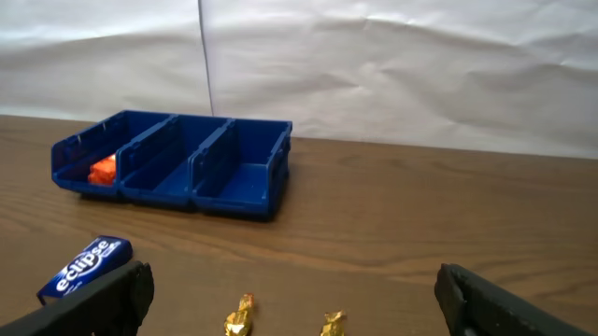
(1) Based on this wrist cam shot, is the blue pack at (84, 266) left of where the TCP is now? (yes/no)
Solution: Yes.
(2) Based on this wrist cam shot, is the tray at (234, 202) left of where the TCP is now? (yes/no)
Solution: Yes.
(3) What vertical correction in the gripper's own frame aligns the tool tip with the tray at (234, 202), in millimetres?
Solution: Down by 137 mm.
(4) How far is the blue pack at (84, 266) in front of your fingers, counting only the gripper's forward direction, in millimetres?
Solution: 131 mm.
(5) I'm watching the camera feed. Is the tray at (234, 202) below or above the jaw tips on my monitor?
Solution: Above.
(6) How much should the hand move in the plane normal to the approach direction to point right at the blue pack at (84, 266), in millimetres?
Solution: Left by 202 mm, down by 139 mm.
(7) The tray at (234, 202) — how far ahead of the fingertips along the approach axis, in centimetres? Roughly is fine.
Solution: 24 cm.
